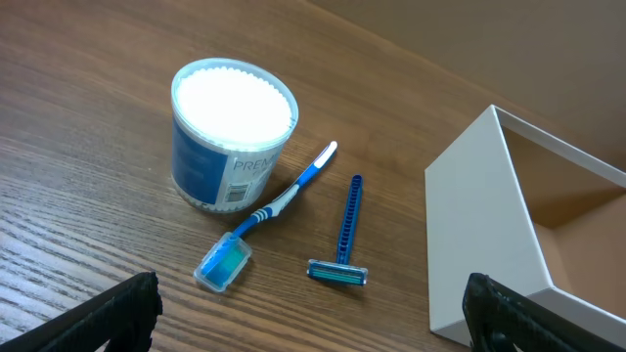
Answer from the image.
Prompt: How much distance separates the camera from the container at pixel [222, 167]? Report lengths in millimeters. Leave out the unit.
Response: 197

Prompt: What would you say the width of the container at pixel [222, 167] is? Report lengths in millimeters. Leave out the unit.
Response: 71

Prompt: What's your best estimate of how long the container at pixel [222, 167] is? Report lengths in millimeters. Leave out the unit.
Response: 109

